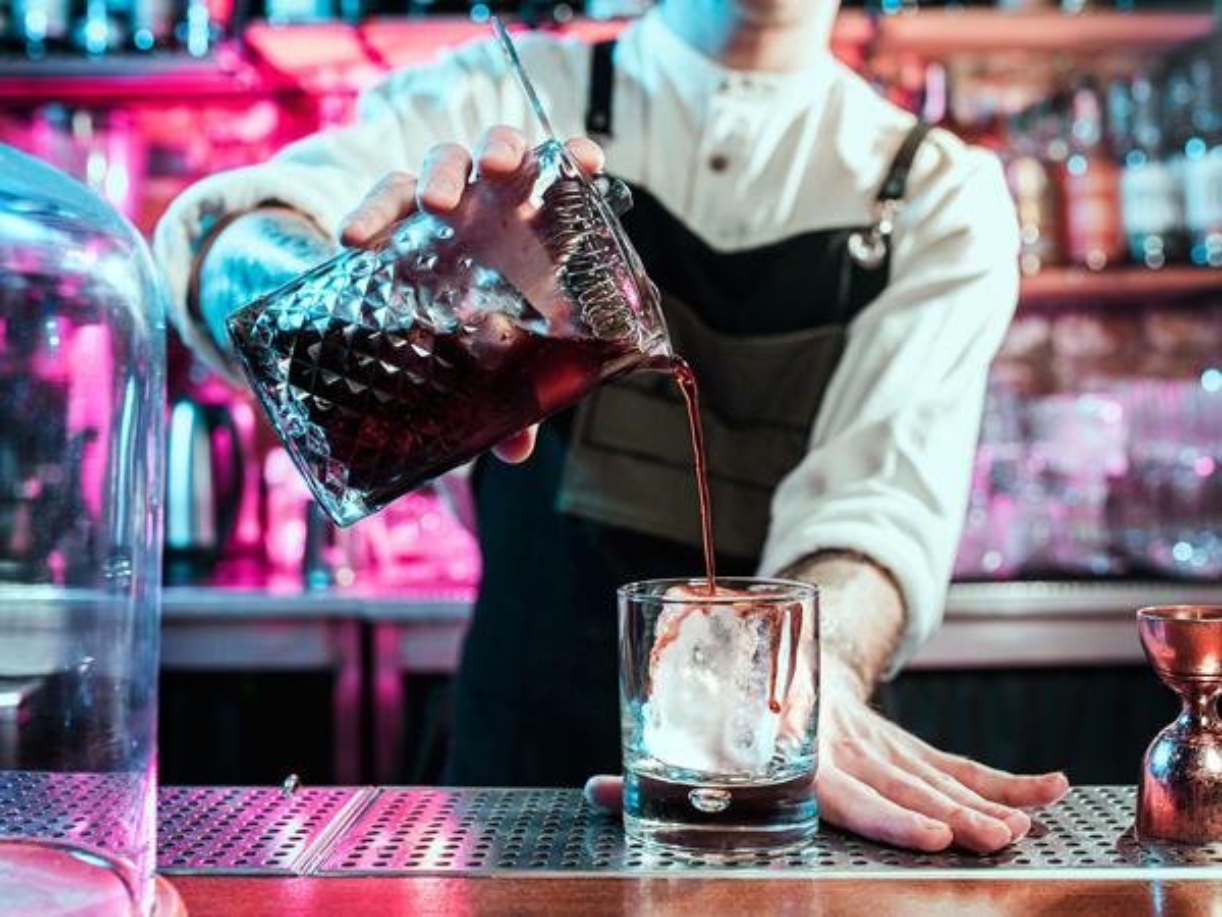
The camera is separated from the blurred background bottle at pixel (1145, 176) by 303.6 cm.
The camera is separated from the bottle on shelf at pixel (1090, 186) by 307.4 cm.
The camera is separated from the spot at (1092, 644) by 271.9 cm.
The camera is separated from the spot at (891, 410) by 182.4 cm.
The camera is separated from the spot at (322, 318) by 132.2 cm.
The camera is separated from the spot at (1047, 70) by 330.6 cm.
